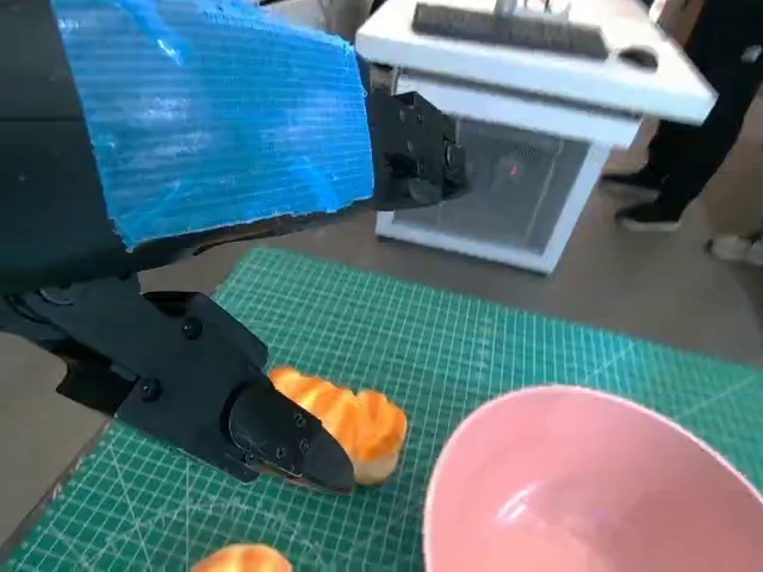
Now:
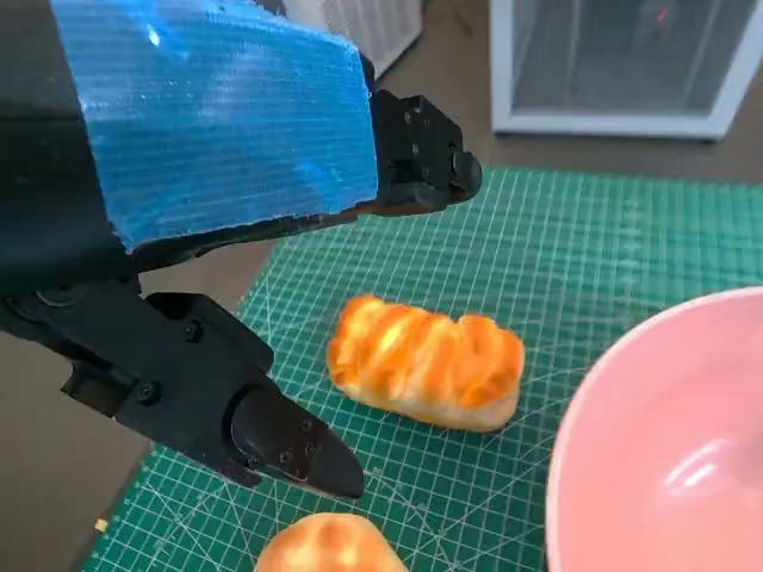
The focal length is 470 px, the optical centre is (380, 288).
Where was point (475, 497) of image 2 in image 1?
[360, 535]
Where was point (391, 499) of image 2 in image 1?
[292, 538]
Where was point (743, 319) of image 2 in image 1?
[543, 406]
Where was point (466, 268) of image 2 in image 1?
[362, 354]
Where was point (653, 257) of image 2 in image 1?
[496, 362]
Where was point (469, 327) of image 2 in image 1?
[366, 399]
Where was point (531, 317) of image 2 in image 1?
[409, 398]
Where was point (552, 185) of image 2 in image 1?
[430, 298]
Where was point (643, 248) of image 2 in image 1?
[489, 354]
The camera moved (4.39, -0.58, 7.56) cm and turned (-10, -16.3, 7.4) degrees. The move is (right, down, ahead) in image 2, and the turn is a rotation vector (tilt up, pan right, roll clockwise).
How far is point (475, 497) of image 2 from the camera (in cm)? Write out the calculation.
Match in image 1: (360, 535)
Lens distortion: small
Without the rotation = (360, 535) rotated by (10, 16.3, -7.4) degrees = (519, 437)
Shift in y = 437 - 497 = -60 px
Pixels from centre = 437 - 288 = 149 px
Depth = (focal length * move down - pixels from centre * move ahead) / shift = (470 * (-0.58) - 149 * 7.56) / (-60) = (-272.6 - 1126.44) / (-60) = -1399.04 / (-60) = 23.3 cm
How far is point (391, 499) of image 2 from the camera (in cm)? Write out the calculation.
Match in image 1: (292, 538)
Lens distortion: small
Without the rotation = (292, 538) rotated by (10, 16.3, -7.4) degrees = (454, 440)
Shift in x = 454 - 391 = 63 px
Pixels from centre = 454 - 380 = 74 px
Depth = (focal length * move right - pixels from centre * move ahead) / shift = (470 * 4.39 - 74 * 7.56) / 63 = (2063.3 - 559.44) / 63 = 1503.86 / 63 = 23.9 cm
